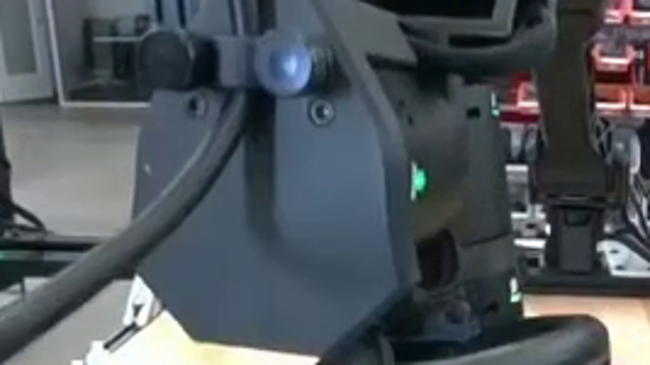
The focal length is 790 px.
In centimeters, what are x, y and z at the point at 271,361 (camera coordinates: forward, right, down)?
(59.4, -3.8, 13.4)

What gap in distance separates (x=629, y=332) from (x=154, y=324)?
0.389 metres

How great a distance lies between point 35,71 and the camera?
5215 mm

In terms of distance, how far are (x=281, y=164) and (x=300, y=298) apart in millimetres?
28

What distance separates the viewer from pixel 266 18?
171mm

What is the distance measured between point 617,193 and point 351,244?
1.874 feet

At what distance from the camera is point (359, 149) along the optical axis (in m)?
0.165

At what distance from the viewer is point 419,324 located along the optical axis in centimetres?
22.1

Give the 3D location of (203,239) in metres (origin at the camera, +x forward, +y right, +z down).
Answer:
(0.174, -0.025, 0.012)

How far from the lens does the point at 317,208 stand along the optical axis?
0.549ft

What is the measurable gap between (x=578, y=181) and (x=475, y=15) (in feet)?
1.620

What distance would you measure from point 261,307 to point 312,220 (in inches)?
0.84

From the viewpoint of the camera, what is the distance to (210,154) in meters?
0.167

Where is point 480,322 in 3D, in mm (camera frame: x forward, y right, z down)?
(236, 48, 43)

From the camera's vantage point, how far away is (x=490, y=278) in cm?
24.4

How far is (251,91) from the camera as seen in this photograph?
0.554 ft

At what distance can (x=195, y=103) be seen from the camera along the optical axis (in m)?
0.174
